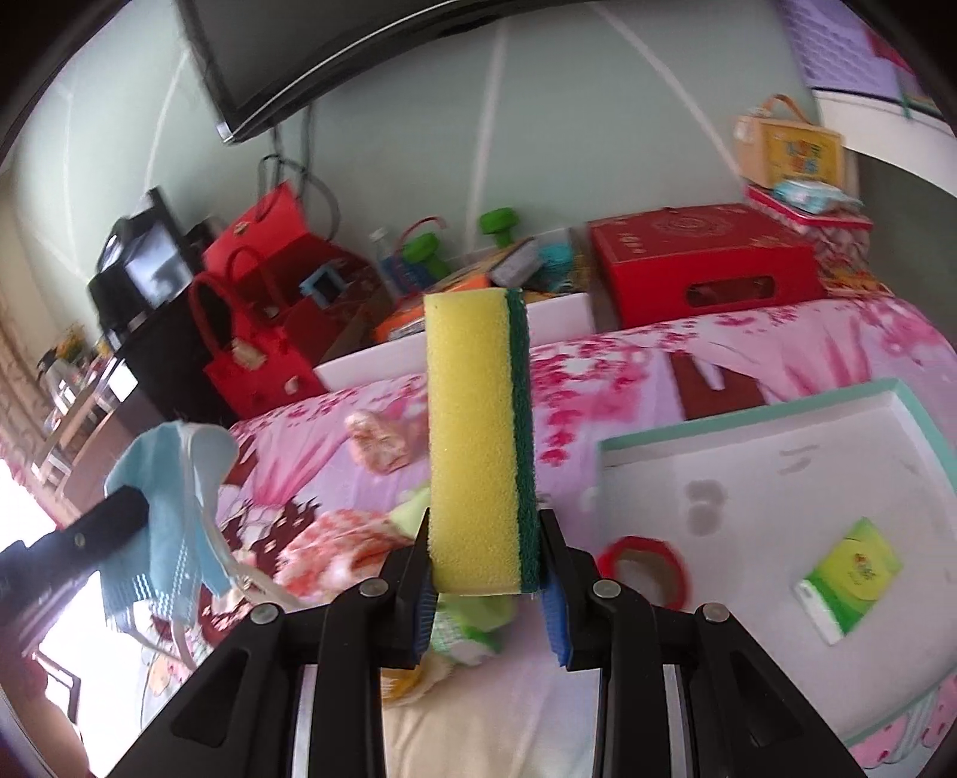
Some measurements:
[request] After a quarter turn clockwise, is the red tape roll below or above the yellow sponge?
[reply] below
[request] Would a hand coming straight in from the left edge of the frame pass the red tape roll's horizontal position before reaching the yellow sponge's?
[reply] no
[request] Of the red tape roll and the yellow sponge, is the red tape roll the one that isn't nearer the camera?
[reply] yes
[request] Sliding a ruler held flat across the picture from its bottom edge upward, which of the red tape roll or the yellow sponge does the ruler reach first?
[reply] the red tape roll
